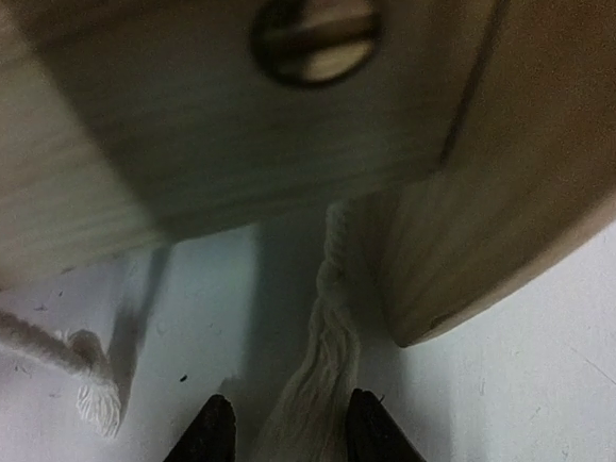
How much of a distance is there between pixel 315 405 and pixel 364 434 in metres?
0.03

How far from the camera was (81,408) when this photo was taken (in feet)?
0.32

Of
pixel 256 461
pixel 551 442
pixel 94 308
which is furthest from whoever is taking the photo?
pixel 94 308

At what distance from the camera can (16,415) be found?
96 millimetres

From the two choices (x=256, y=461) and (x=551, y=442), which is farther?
(x=551, y=442)

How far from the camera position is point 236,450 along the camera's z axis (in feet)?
0.29

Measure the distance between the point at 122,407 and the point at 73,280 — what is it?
0.172 ft

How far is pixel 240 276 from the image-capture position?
0.384 ft

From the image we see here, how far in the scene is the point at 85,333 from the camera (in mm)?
107

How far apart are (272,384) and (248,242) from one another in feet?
0.16

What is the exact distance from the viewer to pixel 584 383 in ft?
0.30

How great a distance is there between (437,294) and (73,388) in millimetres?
120

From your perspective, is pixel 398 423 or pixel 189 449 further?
pixel 398 423

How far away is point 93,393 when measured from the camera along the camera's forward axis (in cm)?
10.0

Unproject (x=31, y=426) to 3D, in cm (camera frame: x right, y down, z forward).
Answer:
(-10.1, 7.3, 9.4)

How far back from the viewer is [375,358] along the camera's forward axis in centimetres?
10.4

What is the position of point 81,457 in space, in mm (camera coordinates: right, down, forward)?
(-76, 78, 91)
